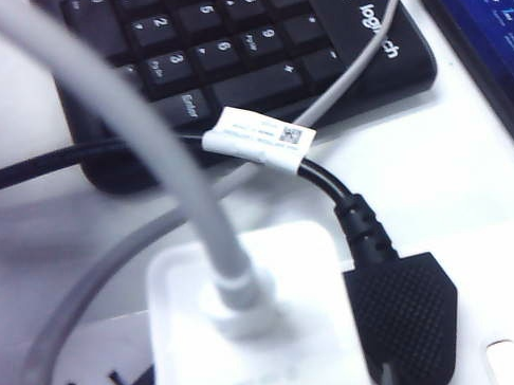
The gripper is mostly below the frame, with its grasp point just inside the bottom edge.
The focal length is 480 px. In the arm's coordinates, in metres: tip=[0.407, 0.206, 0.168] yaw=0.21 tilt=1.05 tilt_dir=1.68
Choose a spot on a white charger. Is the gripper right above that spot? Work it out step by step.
White charger: pixel (292, 378)
Where the gripper would land: (278, 368)
Offset right in the picture ~ 0.001 m
Offset up in the picture ~ -0.003 m
Picture right, in the arm's axes = (cos(yaw), sin(yaw)) = (cos(0.21), sin(0.21)) = (0.978, 0.208)
Picture up, in the arm's axes = (-sin(yaw), cos(yaw)) = (-0.208, 0.978)
Move = offset right * picture right + offset up * picture up = 0.001 * (0.978, 0.208) + (-0.003) * (-0.208, 0.978) = (0.002, -0.003) m
New position = tip + move = (0.407, 0.206) + (0.002, -0.003) = (0.409, 0.203) m
Distance to move = sqrt(0.002**2 + (-0.003)**2) = 0.004 m
Lined up (within 0.02 m)? 0.004 < 0.02, so yes
